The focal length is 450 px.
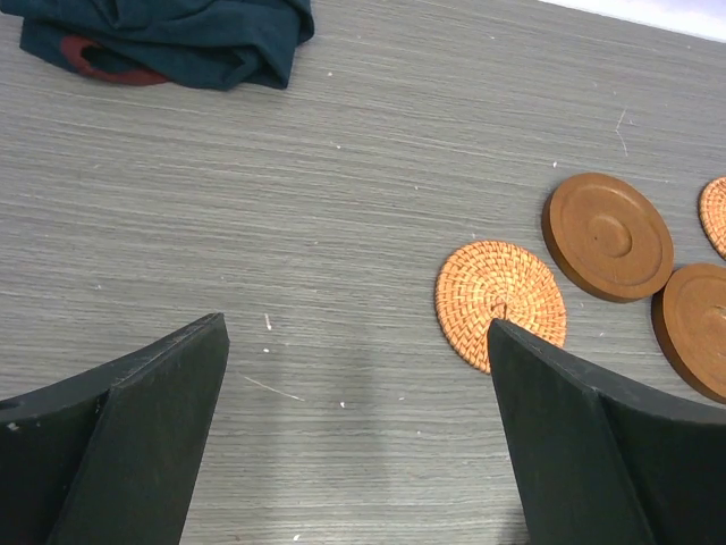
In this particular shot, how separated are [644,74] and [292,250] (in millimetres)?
413

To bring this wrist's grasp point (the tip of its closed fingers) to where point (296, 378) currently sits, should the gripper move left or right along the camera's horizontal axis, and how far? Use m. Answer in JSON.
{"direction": "left", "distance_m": 0.037}

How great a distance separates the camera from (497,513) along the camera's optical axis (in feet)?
0.844

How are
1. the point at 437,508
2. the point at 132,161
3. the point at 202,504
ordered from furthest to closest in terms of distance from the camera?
the point at 132,161
the point at 437,508
the point at 202,504

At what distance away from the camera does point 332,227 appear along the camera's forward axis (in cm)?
30.7

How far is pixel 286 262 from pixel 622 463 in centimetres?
23.9

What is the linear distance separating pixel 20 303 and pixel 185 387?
200 millimetres

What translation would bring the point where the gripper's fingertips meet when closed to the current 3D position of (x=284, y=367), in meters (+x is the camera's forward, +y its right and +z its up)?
(0.115, -0.045, -0.038)

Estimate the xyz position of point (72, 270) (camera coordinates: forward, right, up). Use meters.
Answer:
(0.260, -0.172, 0.002)

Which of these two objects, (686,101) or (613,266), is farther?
(686,101)

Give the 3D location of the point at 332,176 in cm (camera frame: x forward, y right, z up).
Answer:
(32.3, -2.2, 7.1)

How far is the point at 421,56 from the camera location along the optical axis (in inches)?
15.39

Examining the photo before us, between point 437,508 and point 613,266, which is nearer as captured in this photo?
point 437,508

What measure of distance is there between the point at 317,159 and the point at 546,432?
26.5 centimetres

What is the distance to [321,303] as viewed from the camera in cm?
28.4

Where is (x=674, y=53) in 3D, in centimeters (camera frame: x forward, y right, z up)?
(47.1, 33.3, 23.7)

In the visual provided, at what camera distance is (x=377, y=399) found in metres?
0.269

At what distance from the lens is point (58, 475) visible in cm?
6.7

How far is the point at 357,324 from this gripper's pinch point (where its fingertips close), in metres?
0.135

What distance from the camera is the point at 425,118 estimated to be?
36.3 centimetres

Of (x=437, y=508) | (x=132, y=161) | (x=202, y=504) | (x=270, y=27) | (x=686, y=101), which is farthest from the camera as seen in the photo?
(x=686, y=101)

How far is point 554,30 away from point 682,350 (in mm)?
330

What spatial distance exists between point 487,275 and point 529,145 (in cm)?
13.8

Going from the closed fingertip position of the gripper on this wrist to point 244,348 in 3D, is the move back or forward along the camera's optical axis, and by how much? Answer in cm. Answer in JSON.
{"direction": "forward", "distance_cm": 11.5}

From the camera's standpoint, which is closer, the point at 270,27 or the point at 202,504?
the point at 202,504

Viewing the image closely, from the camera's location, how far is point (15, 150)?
28.1 cm

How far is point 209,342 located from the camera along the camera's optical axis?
5.19 inches
